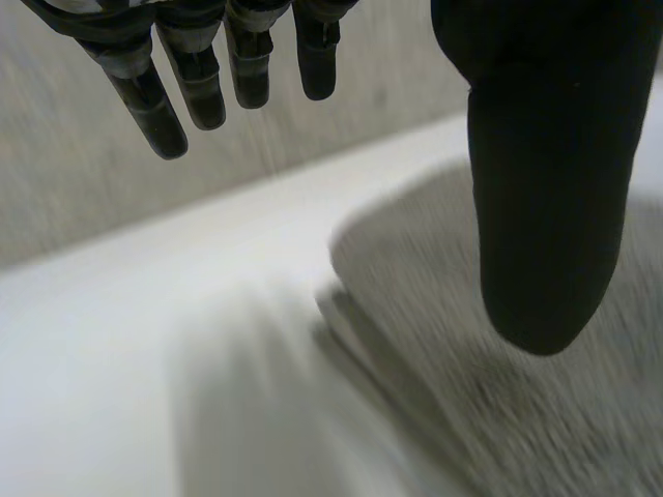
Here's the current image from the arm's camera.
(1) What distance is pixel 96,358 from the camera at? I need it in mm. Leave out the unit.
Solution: 299
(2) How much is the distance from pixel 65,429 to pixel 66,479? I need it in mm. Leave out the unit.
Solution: 42
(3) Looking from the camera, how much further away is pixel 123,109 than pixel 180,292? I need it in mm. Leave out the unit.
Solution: 169
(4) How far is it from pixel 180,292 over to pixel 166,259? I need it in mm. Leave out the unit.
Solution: 90
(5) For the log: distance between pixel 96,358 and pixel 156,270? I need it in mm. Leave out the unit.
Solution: 133
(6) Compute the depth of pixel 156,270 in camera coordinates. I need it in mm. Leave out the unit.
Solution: 417
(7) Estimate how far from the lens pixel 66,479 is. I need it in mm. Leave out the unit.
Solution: 209
